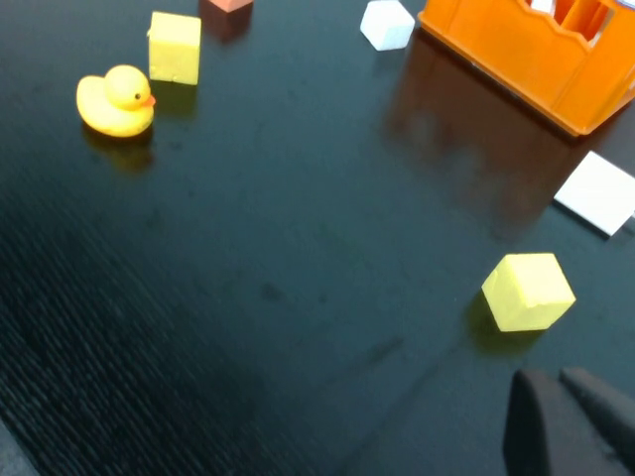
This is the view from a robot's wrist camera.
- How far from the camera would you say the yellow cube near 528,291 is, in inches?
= 14.3
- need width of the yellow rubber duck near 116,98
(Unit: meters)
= 0.048
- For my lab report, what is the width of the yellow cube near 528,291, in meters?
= 0.050
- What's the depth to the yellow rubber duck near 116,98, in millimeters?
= 392
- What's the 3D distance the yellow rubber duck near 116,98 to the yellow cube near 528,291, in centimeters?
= 28.6
